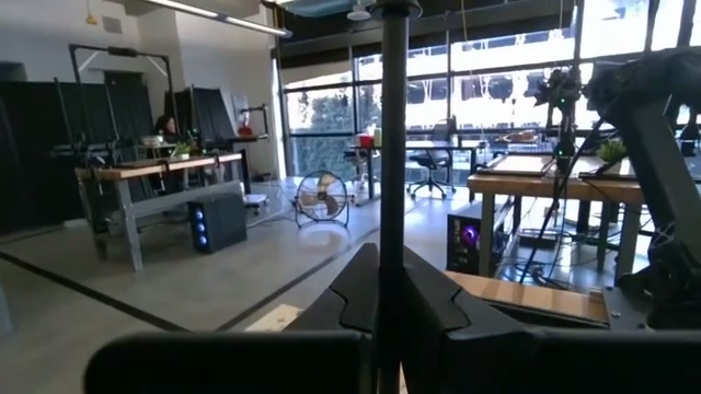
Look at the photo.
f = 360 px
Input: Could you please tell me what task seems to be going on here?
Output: No clear task; gripper holding still
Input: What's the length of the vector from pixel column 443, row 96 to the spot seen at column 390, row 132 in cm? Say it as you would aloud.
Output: Four hundred ninety-three centimetres.
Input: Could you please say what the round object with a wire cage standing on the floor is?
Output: It is a floor fan.
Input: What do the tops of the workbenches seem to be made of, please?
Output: The workbench tops seem to be made of wood.
